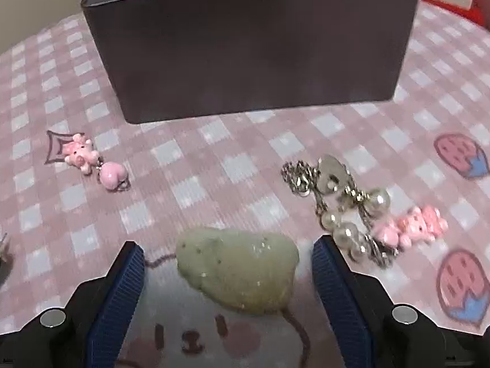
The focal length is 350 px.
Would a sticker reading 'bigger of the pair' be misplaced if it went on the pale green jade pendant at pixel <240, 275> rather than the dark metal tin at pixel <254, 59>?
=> Yes.
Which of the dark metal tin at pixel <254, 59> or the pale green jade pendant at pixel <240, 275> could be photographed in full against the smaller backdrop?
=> The pale green jade pendant.
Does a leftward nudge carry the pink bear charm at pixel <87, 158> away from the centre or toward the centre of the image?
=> Away from the centre.
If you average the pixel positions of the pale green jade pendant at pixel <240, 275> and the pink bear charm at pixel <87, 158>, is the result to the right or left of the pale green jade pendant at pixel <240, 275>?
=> Left.
